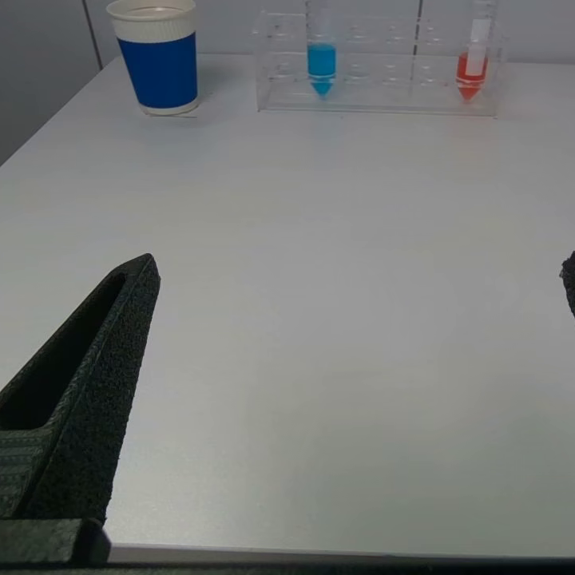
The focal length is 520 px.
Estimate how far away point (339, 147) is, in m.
0.461
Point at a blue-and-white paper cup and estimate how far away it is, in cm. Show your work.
Location: (156, 29)
Opposite edges: (123, 58), (195, 56)
Apparent span = sqrt((195 - 123)^2 + (58 - 56)^2) = 72 px
Physical span ≈ 6.5 cm
Distance = focal length * physical span / apparent span = 520 * 6.5 / 72 = 46.9 cm
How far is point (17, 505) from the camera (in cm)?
6.2
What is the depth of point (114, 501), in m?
0.218
